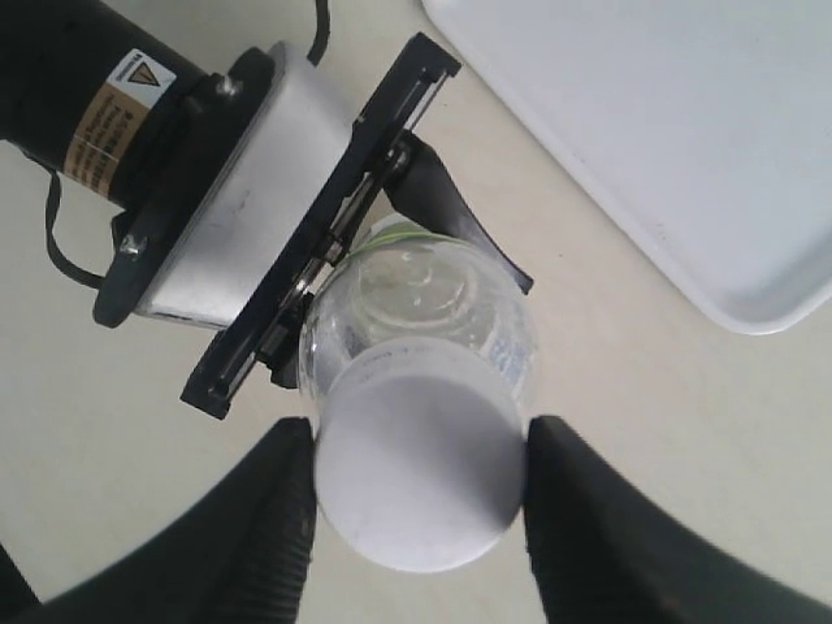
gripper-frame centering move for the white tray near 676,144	13.5 centimeters to the right and 2.6 centimeters up
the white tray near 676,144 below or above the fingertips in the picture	above
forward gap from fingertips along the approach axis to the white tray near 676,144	23.0 centimeters
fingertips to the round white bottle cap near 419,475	0.9 centimeters
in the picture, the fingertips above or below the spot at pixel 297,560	above
